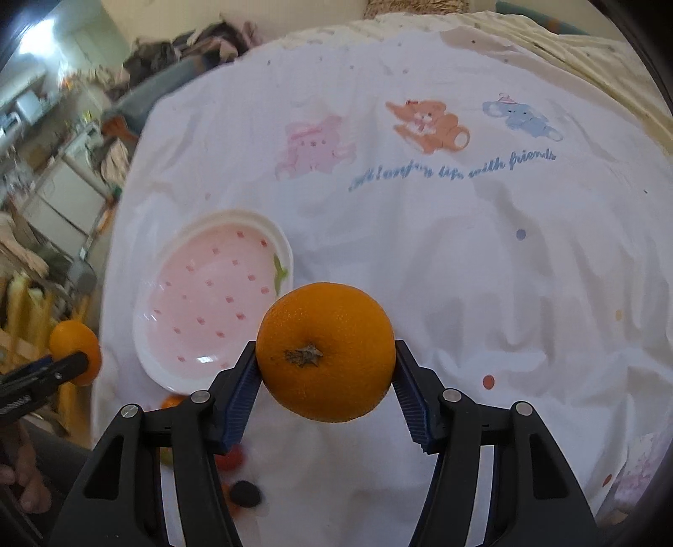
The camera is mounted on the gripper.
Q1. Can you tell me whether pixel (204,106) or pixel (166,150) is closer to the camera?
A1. Pixel (166,150).

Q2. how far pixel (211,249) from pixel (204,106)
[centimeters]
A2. Approx. 43.0 cm.

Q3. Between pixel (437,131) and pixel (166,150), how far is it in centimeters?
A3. Approx. 45.9 cm.

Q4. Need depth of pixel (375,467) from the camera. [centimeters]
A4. Approx. 13.4 cm.

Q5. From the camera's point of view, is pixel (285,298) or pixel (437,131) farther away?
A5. Pixel (437,131).

